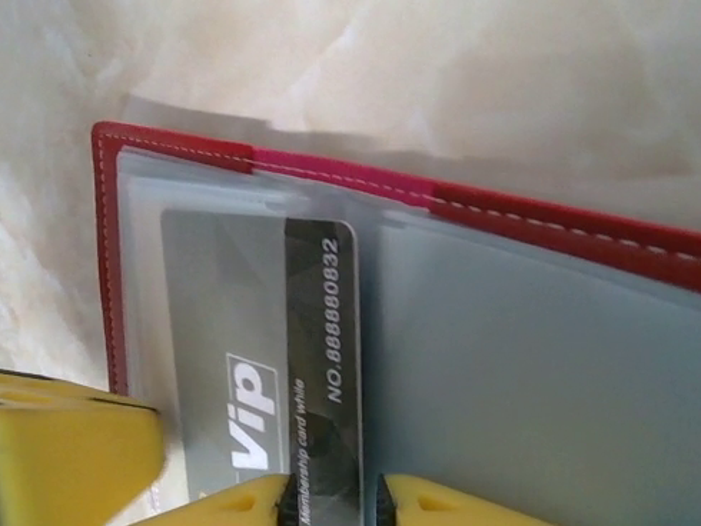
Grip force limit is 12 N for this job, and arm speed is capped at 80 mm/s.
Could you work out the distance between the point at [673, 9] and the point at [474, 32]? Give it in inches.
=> 1.0
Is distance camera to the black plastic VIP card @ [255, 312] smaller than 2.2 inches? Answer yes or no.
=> no
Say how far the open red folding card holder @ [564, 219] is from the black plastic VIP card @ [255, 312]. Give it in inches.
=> 2.2
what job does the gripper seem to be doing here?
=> Handling a card in a card holder
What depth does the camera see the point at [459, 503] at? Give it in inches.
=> 3.0
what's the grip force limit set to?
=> 12 N
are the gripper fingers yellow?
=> Yes, the gripper fingers are yellow.
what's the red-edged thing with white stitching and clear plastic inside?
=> It looks like an open card holder with clear sleeves.
